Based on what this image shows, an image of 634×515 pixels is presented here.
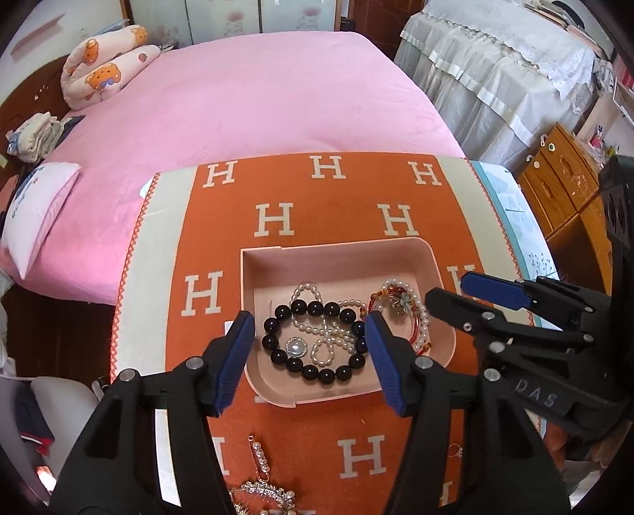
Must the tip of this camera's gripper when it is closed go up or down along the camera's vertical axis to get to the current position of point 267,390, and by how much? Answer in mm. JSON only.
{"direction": "down", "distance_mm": 84}

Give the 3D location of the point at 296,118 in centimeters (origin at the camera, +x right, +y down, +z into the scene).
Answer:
(-3.8, -35.1, 58.6)

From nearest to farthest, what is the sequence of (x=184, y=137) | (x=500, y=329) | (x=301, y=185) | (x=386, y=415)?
(x=500, y=329) < (x=386, y=415) < (x=301, y=185) < (x=184, y=137)

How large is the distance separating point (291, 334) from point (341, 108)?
0.64 metres

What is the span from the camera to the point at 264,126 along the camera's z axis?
1.858ft

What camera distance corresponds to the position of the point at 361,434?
174 mm

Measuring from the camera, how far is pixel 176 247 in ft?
0.85

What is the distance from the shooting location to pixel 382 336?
0.296 ft

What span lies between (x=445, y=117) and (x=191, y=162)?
142.6 cm

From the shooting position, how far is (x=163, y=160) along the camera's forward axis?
512 mm

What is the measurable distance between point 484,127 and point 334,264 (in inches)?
49.94

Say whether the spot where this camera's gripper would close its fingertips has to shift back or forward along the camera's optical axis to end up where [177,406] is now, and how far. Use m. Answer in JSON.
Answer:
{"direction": "back", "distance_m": 0.080}

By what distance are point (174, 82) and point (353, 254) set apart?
114.3 centimetres

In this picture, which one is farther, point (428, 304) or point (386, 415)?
point (386, 415)

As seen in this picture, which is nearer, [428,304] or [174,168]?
[428,304]

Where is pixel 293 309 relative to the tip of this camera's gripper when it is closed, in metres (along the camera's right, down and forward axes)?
(-0.016, 0.020, 0.087)

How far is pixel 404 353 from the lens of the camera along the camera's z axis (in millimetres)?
79

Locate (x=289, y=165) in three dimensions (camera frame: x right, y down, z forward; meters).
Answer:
(-0.030, -0.115, 0.322)

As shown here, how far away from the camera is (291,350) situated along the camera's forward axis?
0.21m

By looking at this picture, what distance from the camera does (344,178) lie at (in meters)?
0.31

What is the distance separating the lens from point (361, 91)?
2.232ft

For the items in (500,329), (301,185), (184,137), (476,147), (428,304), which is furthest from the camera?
(476,147)

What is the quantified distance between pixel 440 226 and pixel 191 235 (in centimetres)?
31.0

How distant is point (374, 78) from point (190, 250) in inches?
35.90

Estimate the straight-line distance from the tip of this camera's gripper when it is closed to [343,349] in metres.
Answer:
0.10

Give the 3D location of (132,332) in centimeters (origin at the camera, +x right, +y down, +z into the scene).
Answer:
(-20.0, 9.3, 20.7)

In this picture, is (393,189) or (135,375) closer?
(135,375)
